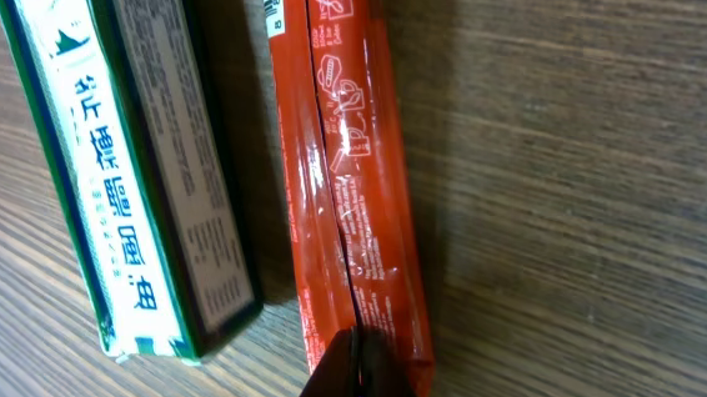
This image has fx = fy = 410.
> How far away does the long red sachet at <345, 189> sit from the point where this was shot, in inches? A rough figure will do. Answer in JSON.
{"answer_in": 3}
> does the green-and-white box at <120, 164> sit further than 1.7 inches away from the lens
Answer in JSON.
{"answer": true}
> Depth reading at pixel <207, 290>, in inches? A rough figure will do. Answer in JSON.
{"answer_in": 4}
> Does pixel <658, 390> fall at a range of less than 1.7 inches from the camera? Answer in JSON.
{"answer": false}
